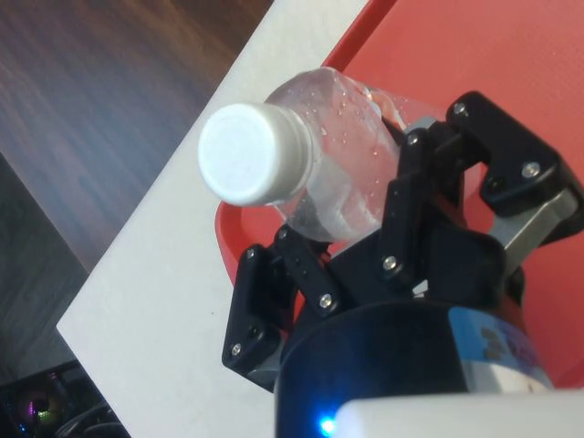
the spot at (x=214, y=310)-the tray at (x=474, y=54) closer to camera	the tray at (x=474, y=54)
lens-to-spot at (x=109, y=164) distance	54.9 centimeters
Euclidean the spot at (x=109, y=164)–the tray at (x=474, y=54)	35.8 centimeters
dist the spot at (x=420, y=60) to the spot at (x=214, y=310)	25.9 centimeters
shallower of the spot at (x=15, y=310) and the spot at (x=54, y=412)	the spot at (x=54, y=412)
